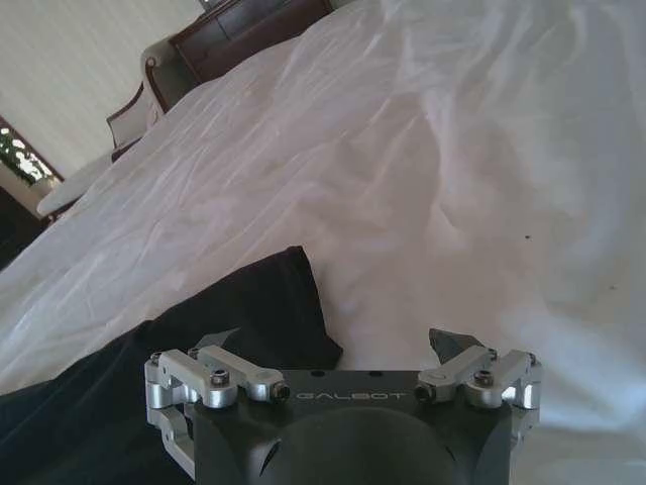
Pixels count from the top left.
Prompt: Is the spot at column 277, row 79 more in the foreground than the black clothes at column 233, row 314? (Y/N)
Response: N

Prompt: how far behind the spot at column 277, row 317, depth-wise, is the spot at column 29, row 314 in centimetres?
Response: 27.3

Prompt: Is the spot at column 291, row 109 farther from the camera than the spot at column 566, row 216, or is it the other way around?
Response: spot at column 291, row 109

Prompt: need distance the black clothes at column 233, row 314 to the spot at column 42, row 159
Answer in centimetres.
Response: 472.3

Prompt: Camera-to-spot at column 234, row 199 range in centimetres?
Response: 50.3

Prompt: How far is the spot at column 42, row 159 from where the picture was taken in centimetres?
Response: 400.3

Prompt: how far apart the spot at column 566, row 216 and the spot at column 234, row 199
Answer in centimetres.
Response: 37.1

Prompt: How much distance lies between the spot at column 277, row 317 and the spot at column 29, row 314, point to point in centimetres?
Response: 46.3

